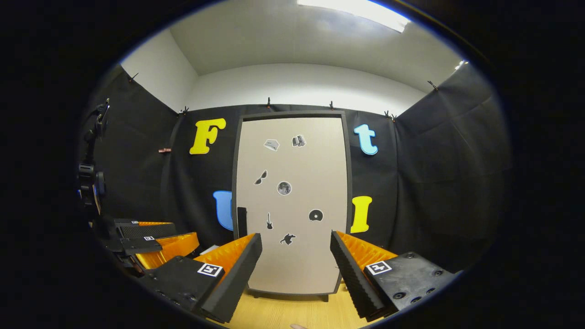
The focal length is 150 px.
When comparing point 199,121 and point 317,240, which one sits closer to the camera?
point 317,240

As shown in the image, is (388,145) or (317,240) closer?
(317,240)

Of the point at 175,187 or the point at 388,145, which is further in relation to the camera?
the point at 388,145

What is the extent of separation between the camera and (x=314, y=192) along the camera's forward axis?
0.43 meters

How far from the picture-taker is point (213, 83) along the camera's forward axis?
1.33m

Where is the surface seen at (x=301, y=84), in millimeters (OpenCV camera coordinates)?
(94, -1019, 1340)

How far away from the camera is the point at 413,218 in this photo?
630 mm

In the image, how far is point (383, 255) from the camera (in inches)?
2.98

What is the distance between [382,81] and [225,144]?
218.5cm

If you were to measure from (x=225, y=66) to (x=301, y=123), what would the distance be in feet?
6.22

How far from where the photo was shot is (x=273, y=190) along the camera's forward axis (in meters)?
0.44

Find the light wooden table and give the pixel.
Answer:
(293, 312)

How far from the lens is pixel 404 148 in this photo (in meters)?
0.80

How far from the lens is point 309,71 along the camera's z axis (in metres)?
1.41

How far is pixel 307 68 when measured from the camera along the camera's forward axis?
1419 mm

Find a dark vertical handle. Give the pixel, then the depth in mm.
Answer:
[242,221], 401 mm

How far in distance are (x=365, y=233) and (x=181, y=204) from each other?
4.642 feet

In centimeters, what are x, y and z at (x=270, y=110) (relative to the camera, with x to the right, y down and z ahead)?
(-16.7, -49.0, 100.8)

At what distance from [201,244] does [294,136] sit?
1012 mm
